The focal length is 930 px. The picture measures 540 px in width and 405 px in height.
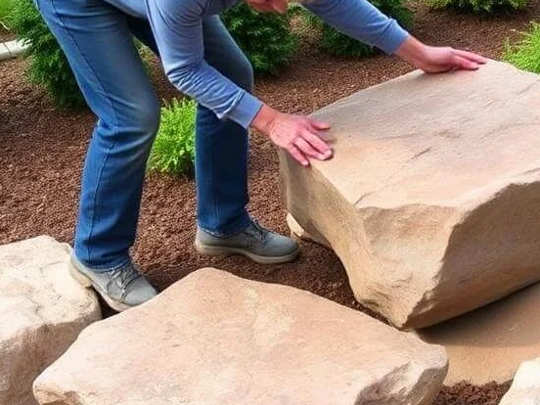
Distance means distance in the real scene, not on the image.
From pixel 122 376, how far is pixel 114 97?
1.04m

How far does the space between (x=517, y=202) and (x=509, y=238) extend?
134 mm

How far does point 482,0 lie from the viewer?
6.38 metres

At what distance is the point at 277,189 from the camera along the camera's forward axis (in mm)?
4558

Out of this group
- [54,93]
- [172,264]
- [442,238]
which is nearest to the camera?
[442,238]

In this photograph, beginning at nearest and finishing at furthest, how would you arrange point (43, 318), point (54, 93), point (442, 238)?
point (442, 238) → point (43, 318) → point (54, 93)

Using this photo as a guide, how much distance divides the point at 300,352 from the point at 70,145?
2.91m

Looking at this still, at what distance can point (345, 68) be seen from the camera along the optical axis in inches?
235

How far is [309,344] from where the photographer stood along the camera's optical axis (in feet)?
9.16

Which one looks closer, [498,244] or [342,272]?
[498,244]

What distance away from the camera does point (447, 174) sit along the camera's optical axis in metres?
2.95

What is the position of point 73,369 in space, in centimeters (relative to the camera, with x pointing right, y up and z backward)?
(-58, -49, -275)

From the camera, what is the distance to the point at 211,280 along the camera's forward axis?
10.4 ft

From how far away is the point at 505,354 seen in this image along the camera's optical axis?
10.3ft

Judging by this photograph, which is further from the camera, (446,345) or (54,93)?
(54,93)

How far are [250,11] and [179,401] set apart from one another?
3491mm

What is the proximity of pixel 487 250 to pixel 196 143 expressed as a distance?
4.21ft

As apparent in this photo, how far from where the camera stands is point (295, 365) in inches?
106

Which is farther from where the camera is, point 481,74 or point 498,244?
point 481,74

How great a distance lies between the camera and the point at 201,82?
9.86 feet

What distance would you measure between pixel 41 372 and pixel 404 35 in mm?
1749

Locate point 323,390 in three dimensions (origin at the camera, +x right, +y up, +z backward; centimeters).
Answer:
(15, -52, -255)

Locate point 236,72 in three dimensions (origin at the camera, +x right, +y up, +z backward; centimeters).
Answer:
(-13, 49, -355)
